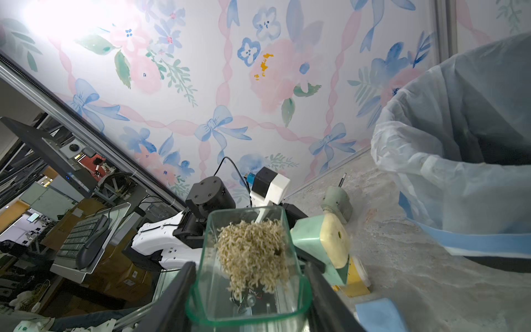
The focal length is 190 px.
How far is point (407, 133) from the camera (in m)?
0.283
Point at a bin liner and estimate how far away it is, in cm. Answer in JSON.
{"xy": [450, 143], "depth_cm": 33.4}
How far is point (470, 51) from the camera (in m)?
0.289
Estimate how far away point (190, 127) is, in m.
0.607
